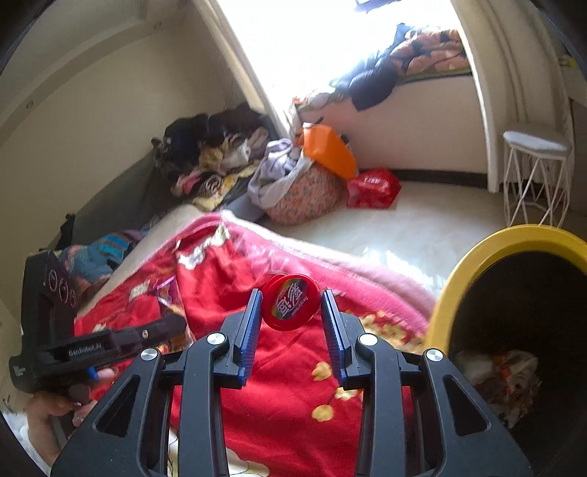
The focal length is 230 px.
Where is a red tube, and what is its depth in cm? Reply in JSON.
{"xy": [291, 302], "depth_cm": 11.7}
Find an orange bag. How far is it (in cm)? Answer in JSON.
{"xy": [330, 150], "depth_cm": 132.5}
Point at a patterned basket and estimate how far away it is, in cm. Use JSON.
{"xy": [304, 191], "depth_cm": 138.4}
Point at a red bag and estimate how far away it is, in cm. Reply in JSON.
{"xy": [372, 187], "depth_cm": 127.5}
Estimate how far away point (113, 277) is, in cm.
104.2
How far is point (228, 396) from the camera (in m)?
0.18
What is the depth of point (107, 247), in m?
1.18
